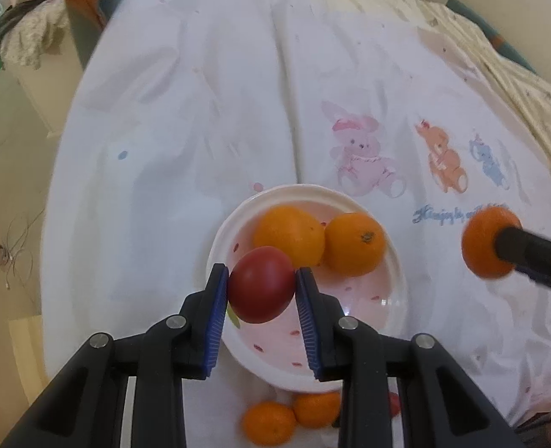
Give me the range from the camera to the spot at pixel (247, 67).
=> 32 centimeters, roughly.
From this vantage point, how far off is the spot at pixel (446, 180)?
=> It's roughly 34 centimeters from the lens.
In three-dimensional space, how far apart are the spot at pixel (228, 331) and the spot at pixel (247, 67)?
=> Roughly 34 centimeters in a straight line.
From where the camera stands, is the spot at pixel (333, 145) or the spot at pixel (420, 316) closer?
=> I'd say the spot at pixel (420, 316).
